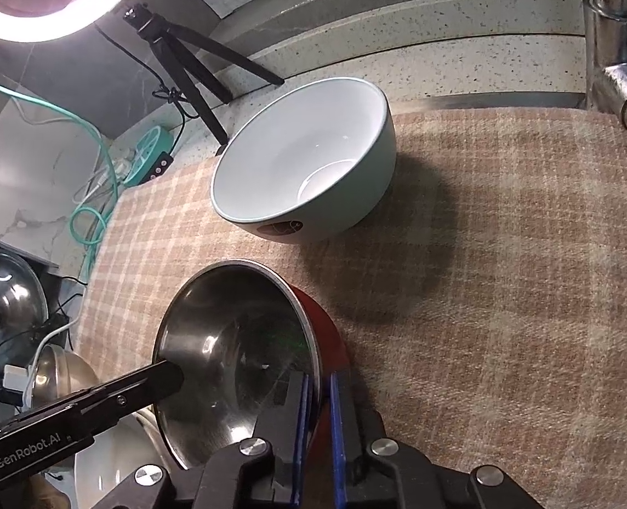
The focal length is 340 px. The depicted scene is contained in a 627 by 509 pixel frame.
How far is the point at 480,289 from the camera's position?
14.8cm

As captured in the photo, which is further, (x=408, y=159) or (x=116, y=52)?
(x=116, y=52)

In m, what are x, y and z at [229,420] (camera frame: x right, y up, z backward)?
(-0.047, -0.090, -0.167)

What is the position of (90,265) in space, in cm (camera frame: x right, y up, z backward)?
(-41.7, -0.9, -53.4)

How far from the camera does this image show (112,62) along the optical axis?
1.303ft

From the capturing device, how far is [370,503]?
5.9 centimetres

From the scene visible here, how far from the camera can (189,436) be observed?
154 mm

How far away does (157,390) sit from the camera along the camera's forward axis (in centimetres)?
15.4

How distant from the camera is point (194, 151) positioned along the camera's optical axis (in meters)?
0.447

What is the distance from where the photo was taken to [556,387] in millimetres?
111

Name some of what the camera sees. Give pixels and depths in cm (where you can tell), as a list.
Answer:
- chrome tap [617,49]
- black tripod [186,59]: 34.3 cm

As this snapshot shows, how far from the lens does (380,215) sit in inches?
7.69

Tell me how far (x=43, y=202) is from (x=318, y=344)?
678 mm

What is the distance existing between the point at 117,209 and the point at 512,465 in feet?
1.735

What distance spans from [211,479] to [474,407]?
11.9 cm

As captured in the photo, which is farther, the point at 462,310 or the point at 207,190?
the point at 207,190

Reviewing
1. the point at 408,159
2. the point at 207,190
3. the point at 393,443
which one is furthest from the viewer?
the point at 207,190

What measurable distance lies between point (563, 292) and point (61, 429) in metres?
0.223
